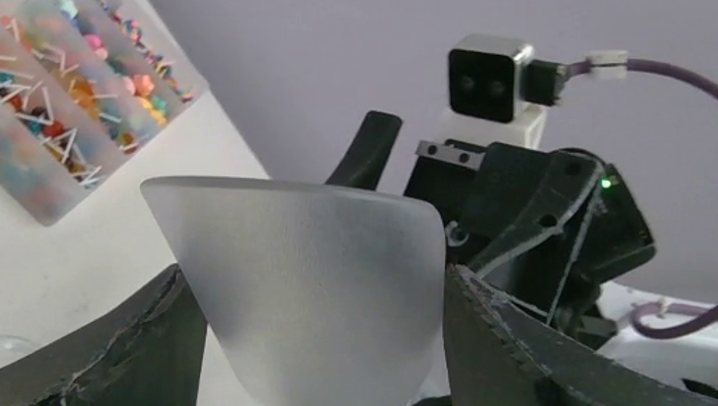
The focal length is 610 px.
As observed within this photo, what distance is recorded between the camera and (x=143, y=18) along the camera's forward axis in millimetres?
693

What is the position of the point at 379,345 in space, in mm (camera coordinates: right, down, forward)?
(4, 31, 133)

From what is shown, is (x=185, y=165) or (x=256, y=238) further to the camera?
(x=185, y=165)

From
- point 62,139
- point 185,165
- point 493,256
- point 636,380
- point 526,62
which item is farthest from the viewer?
point 185,165

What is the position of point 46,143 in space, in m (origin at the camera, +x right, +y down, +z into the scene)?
(-0.254, -0.049, 0.482)

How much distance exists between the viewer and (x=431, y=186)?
35.5 cm

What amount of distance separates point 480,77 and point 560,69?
43mm

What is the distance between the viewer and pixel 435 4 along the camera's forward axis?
794 millimetres

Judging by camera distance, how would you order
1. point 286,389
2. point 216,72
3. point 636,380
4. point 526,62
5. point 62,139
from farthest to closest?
point 216,72
point 62,139
point 526,62
point 286,389
point 636,380

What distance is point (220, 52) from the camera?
0.879 metres

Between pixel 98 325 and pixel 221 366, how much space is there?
48.9 centimetres

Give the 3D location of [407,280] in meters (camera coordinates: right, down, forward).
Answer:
(0.010, 0.016, 0.128)

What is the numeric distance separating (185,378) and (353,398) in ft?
0.134

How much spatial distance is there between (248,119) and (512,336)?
838mm

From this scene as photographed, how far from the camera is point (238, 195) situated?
0.370 ft

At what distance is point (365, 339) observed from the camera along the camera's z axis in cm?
13.1

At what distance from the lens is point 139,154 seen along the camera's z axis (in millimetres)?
626

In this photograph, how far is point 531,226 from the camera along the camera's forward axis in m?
0.286

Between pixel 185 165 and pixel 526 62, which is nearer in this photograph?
pixel 526 62

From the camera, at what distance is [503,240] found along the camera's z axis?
0.280 m

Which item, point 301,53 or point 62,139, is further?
point 301,53

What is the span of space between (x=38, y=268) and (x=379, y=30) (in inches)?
21.15

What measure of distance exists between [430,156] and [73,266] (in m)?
0.309
